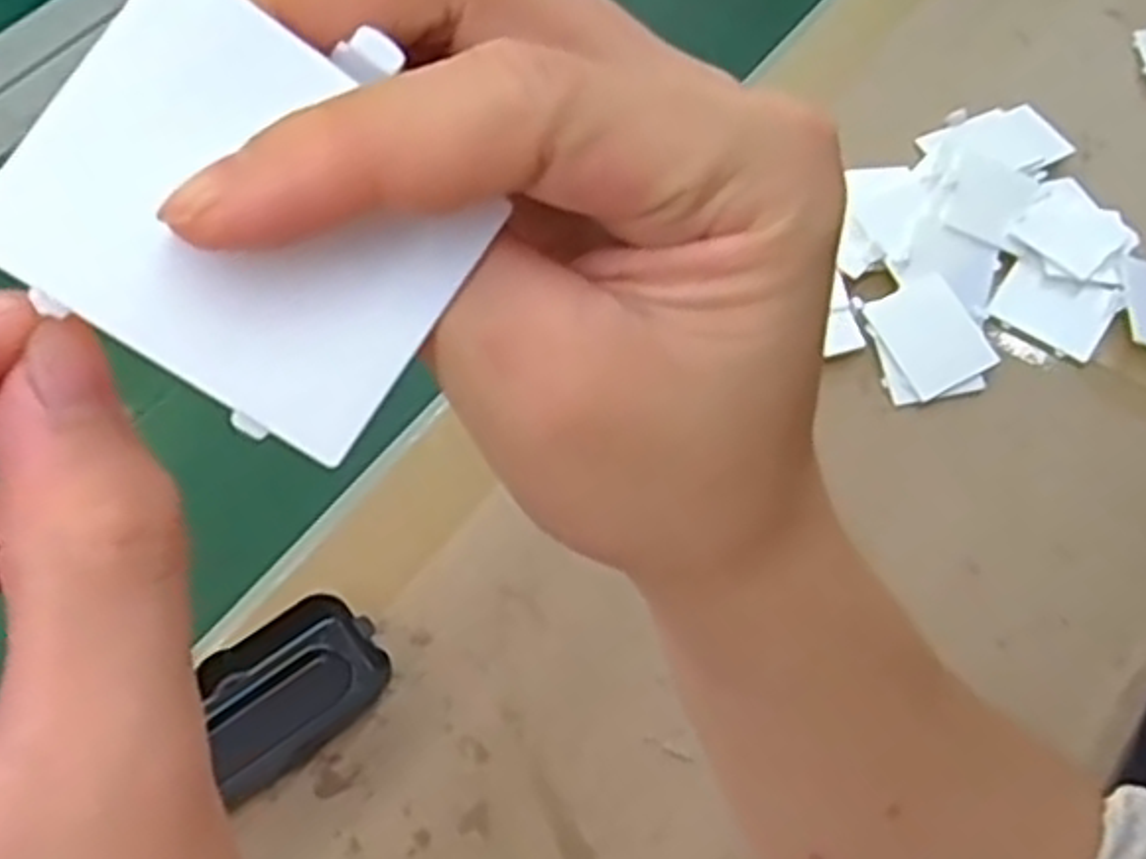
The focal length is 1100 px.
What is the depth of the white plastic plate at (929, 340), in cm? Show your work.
Edges: (911, 279), (950, 397)
Actual size ~ 6.2 cm
Apparent size = sqrt((950 - 911)**2 + (397 - 279)**2) = 124 px
Distance = focal length * actual size / apparent size = 1100 * 6.2 / 124 = 55.0 cm
